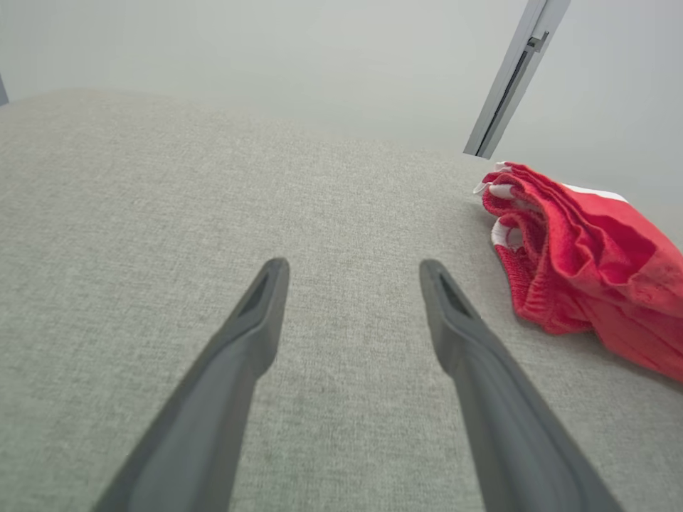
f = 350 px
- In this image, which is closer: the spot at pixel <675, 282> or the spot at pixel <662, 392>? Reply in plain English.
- The spot at pixel <675, 282> sits closer.
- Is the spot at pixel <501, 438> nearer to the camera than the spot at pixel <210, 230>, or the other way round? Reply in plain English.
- The spot at pixel <501, 438>.
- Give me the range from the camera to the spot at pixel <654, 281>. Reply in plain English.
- Its depth is about 15 centimeters.
